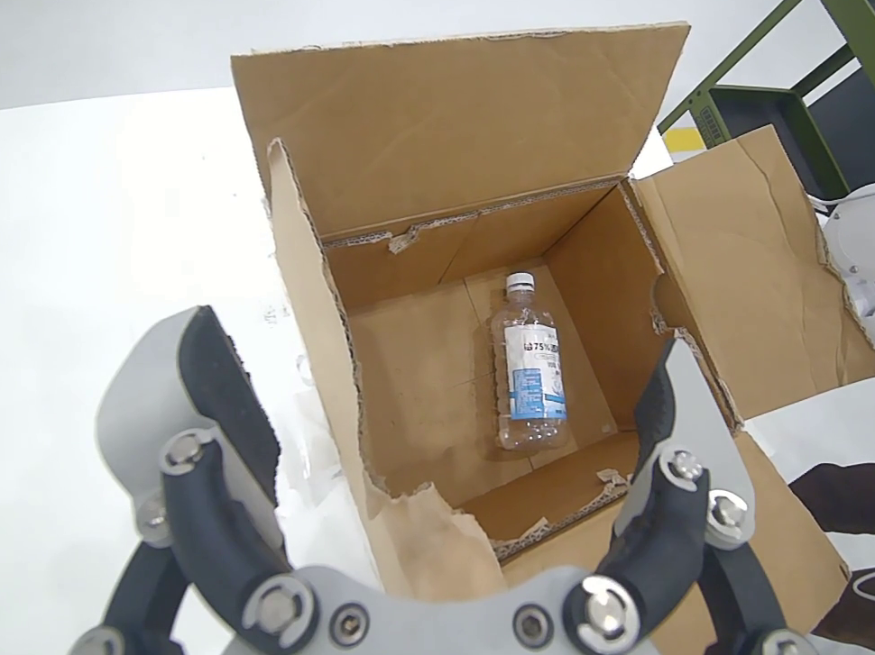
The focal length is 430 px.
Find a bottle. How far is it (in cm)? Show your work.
Location: (530, 392)
Opposite edges: (495, 364), (560, 360)
Apparent size = √((560 - 495)² + (364 - 360)²) = 65 px
Real size ≈ 6.3 cm
Depth = focal length · real size / apparent size = 430 · 6.3 / 65 = 41.7 cm
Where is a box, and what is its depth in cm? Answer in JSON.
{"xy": [427, 170], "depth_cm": 28.6}
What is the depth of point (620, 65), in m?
0.290
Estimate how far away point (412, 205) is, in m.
0.305
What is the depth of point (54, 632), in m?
0.312
